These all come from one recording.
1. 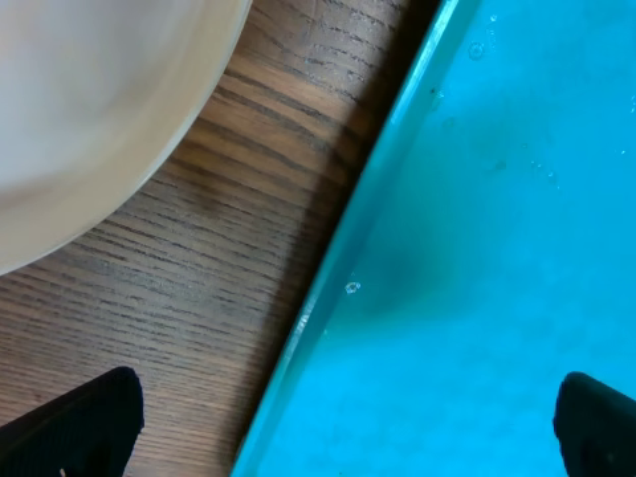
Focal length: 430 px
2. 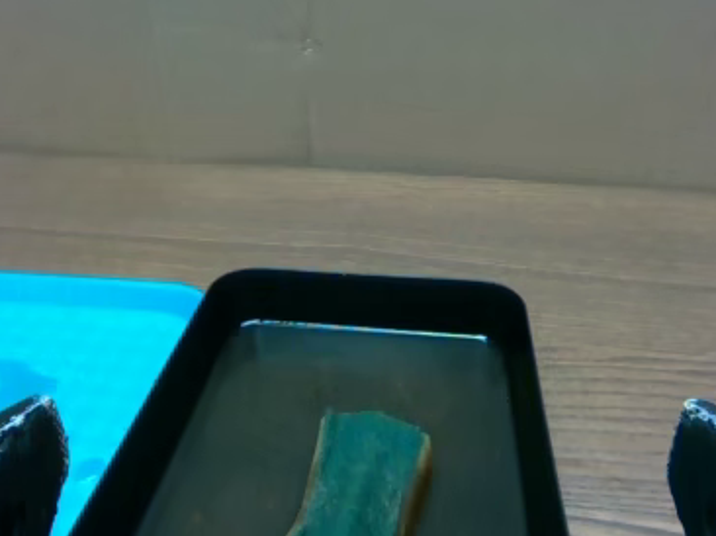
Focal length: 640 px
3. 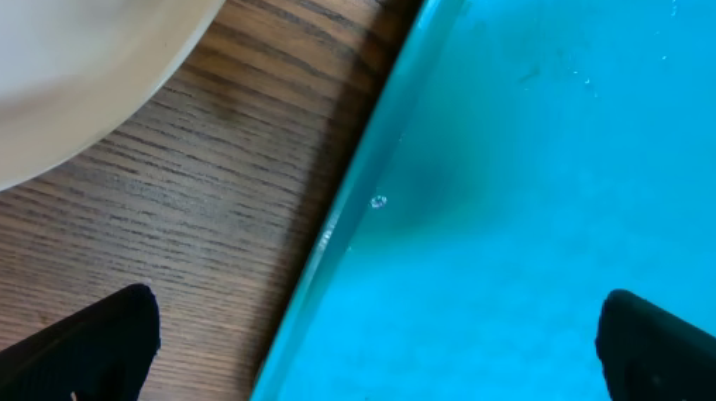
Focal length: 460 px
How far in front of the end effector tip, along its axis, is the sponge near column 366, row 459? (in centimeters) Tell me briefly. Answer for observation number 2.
13.5 centimetres along the approach axis.
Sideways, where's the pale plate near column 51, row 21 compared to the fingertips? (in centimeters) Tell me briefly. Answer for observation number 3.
7.5 centimetres left.
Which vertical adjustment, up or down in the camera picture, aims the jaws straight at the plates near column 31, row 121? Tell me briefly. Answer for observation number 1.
Up.
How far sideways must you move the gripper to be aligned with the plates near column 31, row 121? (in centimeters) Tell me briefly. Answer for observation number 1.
Roughly 7.8 centimetres left for the plates near column 31, row 121.
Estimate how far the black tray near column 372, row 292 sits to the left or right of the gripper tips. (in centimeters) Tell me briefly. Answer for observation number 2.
Around 0.3 centimetres right.
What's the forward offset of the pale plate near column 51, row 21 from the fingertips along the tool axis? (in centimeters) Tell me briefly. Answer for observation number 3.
Around 3.7 centimetres to go.
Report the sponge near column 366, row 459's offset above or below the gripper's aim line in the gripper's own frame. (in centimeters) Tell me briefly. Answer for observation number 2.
The sponge near column 366, row 459 is 14.8 centimetres down.
